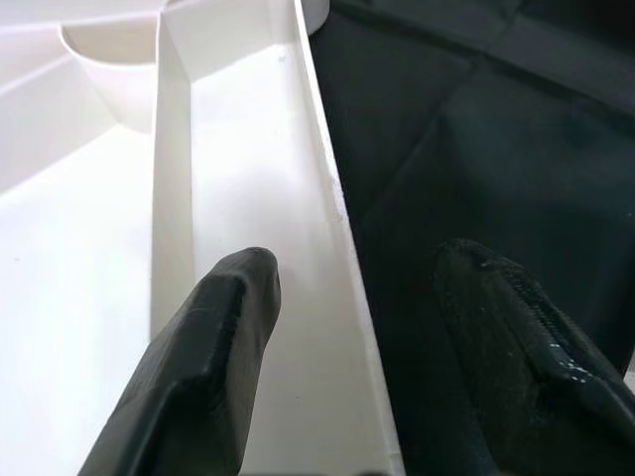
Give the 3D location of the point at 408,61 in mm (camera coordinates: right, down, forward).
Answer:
(41, -82, 189)

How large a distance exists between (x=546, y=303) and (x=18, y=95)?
0.678 feet

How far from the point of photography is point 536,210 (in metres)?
0.146

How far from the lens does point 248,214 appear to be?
0.156m

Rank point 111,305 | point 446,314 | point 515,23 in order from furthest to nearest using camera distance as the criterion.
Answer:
1. point 515,23
2. point 111,305
3. point 446,314

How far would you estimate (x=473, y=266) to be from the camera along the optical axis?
0.259ft

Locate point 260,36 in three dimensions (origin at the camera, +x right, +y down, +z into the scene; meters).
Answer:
(-0.029, -0.097, 0.196)

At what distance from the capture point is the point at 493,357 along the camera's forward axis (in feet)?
0.231

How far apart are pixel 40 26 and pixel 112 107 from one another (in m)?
0.040

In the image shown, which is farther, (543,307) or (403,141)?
(403,141)

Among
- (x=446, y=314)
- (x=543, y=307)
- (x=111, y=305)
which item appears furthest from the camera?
(x=111, y=305)

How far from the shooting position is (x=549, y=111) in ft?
0.555

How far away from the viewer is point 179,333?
63 millimetres

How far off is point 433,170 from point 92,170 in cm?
15.1

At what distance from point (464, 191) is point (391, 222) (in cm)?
3.3

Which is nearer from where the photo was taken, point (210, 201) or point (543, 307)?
point (543, 307)

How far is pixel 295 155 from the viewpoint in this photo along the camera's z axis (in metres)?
0.166

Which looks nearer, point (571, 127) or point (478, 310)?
point (478, 310)

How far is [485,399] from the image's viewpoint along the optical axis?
2.84 inches

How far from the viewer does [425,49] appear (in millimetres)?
193

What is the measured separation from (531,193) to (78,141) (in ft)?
0.653

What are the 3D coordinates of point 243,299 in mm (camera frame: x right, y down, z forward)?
(-14, 11, 72)

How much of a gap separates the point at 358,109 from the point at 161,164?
3.30 inches
